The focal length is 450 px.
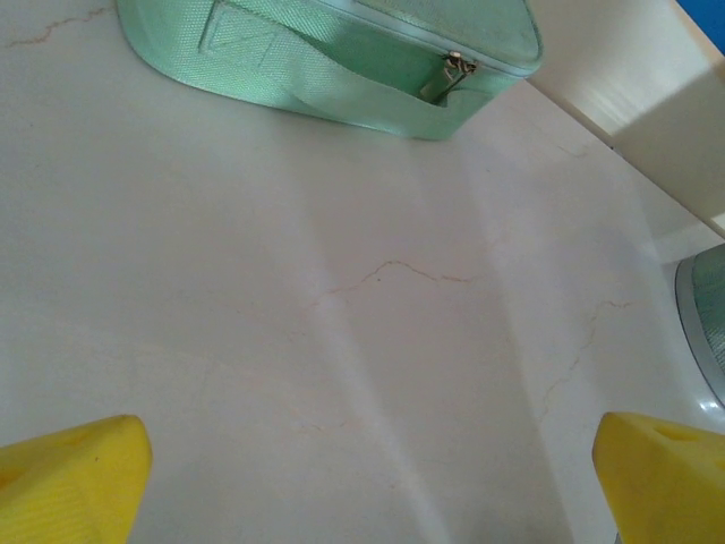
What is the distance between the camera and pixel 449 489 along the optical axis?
249mm

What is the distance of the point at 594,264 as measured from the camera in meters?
0.424

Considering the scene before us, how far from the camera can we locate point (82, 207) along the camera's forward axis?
0.196 metres

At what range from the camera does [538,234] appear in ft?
1.275

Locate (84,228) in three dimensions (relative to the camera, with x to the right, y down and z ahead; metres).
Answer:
(-0.122, -0.019, 0.193)

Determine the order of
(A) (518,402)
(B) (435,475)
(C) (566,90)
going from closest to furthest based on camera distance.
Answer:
1. (B) (435,475)
2. (A) (518,402)
3. (C) (566,90)

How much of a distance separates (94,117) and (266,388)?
6.07 inches

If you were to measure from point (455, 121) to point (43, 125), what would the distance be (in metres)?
0.251

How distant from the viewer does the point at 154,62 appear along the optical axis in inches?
9.16

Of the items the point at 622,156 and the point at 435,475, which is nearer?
the point at 435,475

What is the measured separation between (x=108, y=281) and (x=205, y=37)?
12.5 cm

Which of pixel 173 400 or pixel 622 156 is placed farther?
pixel 622 156

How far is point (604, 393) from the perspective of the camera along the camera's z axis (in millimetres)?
360

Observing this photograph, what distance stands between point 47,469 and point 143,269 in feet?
0.476

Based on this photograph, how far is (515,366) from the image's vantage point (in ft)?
1.030

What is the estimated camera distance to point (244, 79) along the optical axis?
240 millimetres

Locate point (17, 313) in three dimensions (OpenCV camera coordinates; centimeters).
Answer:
(-13.3, 1.6, 17.0)

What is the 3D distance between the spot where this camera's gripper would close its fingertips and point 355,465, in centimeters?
14.4

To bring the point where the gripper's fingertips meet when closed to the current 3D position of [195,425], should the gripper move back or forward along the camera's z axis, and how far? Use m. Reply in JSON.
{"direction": "forward", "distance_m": 0.097}

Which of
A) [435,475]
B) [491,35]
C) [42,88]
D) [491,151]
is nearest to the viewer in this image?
[42,88]

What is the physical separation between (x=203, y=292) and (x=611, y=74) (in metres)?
0.520

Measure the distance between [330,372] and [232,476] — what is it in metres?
0.068

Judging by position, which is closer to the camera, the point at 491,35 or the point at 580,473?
the point at 491,35

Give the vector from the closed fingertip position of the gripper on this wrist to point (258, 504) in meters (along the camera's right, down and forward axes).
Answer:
(-0.047, 0.067, 0.099)

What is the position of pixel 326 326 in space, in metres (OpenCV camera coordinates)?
(-0.020, 0.030, 0.242)

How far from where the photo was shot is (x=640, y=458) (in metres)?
0.079

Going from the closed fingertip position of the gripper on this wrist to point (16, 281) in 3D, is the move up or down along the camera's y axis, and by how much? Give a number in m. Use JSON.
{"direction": "up", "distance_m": 0.031}
